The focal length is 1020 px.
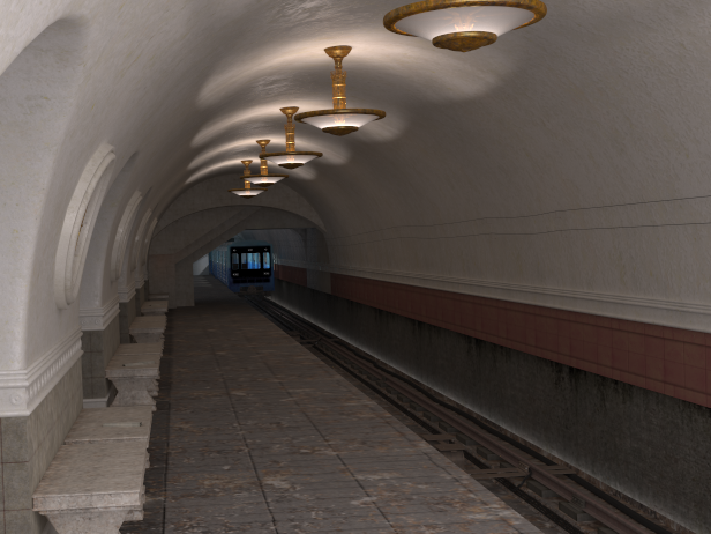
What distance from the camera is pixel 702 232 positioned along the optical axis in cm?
931

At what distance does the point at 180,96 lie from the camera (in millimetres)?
9730

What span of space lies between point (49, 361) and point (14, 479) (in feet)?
3.74

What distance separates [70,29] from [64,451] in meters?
3.53

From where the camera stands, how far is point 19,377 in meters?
5.57

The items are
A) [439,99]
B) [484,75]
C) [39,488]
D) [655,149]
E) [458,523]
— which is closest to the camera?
[39,488]

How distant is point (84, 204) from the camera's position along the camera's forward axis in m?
6.72

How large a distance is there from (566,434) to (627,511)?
2445 mm

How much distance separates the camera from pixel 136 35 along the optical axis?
5.58 metres

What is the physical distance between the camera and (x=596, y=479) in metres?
12.1

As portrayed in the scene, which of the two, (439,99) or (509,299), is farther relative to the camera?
(509,299)

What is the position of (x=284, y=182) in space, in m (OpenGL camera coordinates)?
(-2.07, 2.47, -29.76)

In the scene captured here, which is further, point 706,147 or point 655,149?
point 655,149

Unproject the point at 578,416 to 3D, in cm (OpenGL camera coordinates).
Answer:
(271, -182, -1273)

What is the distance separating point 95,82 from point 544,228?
8566 mm

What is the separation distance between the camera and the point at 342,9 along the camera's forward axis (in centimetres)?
934

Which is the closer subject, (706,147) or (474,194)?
(706,147)

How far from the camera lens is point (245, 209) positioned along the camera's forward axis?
3189cm

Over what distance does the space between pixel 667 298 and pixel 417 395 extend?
819cm

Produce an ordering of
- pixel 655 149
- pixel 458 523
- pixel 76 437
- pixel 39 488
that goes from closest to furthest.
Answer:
1. pixel 39 488
2. pixel 458 523
3. pixel 76 437
4. pixel 655 149

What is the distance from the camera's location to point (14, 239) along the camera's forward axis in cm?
549

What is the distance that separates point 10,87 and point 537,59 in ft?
20.1

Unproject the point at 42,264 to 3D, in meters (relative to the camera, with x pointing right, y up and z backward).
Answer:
(-1.87, 0.02, -6.00)
